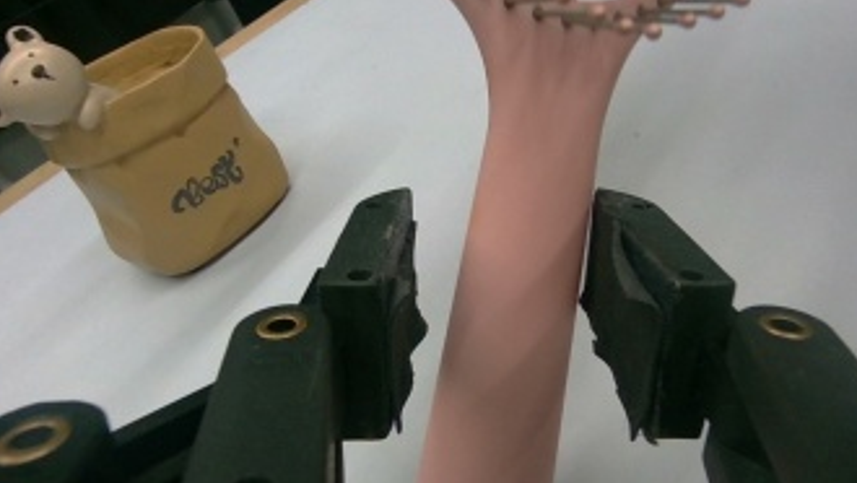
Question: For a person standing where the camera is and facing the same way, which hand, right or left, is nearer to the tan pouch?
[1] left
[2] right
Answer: 1

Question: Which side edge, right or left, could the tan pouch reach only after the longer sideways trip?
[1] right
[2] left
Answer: 1

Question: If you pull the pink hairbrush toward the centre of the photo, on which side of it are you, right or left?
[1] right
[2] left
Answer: 2

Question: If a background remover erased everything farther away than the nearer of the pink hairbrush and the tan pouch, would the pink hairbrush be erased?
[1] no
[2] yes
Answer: 1

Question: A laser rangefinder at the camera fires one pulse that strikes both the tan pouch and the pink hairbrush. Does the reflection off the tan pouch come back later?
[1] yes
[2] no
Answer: 1

